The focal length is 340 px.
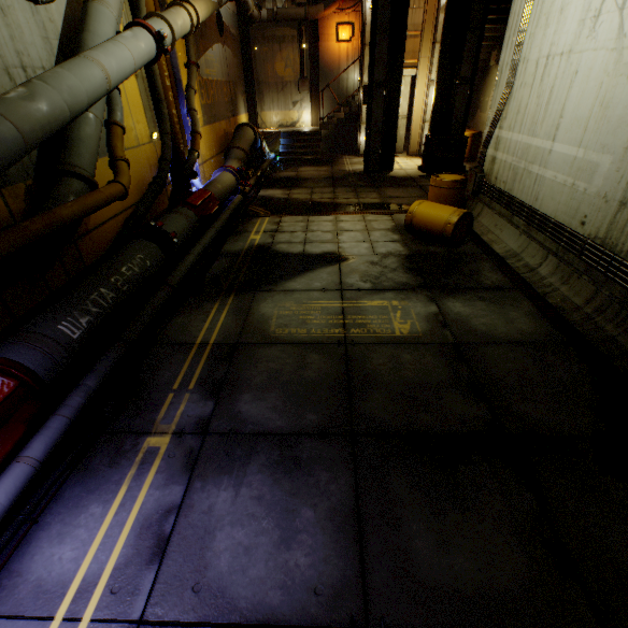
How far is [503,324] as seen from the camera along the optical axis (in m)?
5.02

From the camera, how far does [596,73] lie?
501 centimetres

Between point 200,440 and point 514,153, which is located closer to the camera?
point 200,440

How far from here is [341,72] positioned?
642 inches

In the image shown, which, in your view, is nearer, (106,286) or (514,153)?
(106,286)

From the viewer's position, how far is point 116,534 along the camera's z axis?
8.96 feet

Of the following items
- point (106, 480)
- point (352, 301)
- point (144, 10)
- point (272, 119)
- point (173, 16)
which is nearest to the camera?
point (106, 480)

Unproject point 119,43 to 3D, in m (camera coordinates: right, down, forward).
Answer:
(-2.95, -4.11, 5.23)

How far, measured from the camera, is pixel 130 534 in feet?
8.96

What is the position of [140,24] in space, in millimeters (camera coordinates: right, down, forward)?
(-2979, -4971, 5899)

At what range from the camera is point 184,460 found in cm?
327

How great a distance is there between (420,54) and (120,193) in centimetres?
1562

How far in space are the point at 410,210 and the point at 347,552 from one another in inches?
266

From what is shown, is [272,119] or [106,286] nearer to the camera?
[106,286]

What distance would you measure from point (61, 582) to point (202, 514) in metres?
1.01

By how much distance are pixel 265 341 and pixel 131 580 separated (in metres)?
2.87

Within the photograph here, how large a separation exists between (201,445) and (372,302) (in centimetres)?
337

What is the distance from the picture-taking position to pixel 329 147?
1963cm

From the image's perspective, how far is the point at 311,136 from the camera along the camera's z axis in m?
17.2

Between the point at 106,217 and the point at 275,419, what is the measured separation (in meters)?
5.55

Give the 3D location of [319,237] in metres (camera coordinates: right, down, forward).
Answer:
(0.14, -1.82, 8.16)

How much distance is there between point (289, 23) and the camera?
16.8 meters

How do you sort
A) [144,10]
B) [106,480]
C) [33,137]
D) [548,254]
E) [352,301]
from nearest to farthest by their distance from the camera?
[106,480]
[33,137]
[352,301]
[548,254]
[144,10]
